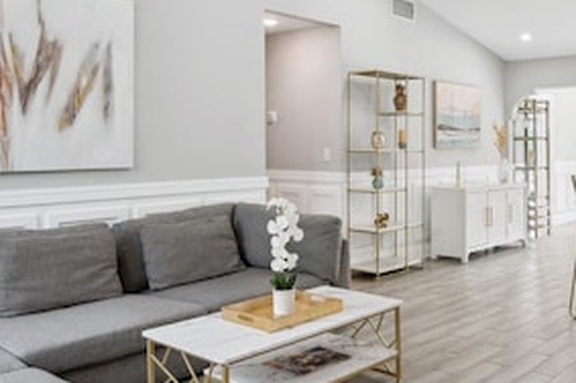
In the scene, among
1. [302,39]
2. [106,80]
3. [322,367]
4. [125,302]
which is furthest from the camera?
[302,39]

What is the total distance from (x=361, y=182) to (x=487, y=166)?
2.51m

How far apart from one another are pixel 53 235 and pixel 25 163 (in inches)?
29.5

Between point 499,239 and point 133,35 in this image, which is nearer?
point 133,35

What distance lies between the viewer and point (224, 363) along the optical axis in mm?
2702

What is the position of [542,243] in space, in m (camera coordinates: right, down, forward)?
(3.42, 0.70, 8.37)

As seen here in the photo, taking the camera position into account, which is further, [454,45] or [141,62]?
[454,45]

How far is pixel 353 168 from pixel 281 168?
789 mm

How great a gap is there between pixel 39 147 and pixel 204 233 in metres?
1.15

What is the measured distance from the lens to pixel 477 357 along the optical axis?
12.8ft

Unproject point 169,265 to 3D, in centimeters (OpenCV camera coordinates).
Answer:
(-70, 46, 425)

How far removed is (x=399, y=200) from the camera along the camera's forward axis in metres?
7.21

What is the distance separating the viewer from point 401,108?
22.7 feet

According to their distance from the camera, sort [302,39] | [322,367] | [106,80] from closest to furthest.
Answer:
[322,367]
[106,80]
[302,39]

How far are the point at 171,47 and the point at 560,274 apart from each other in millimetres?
4234

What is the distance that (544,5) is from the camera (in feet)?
22.2

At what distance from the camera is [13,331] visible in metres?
3.38

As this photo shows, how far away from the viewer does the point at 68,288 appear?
380 cm

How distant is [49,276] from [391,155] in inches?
166

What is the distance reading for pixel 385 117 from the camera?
279 inches

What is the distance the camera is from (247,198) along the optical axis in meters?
5.65

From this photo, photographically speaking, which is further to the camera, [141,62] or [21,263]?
[141,62]

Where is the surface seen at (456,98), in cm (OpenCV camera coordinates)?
(208, -113, 780)
